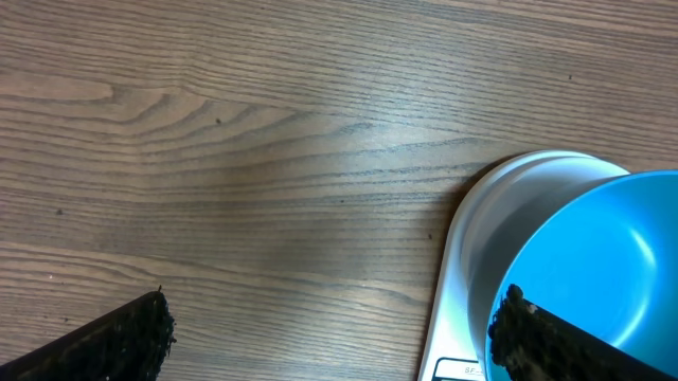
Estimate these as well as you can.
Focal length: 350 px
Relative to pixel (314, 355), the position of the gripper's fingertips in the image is higher.
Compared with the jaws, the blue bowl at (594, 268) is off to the right.
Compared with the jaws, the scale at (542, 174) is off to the right.
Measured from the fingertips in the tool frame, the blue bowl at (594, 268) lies 17.2cm right, 7.5cm down and 11.3cm forward.
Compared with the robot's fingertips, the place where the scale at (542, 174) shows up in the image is higher.
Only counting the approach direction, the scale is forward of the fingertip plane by 12.4cm.
